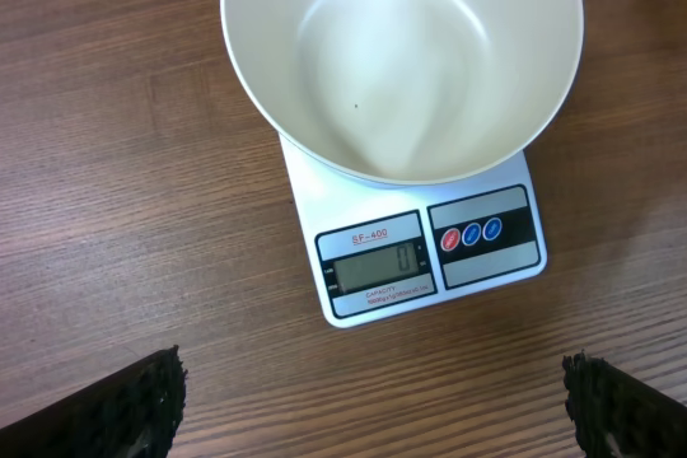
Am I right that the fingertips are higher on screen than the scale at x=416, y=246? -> no
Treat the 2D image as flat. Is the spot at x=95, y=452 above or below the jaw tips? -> below
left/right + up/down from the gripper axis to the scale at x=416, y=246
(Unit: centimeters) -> 2.0 right; 5.3 down
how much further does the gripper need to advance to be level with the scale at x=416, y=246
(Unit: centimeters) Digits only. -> 16.1
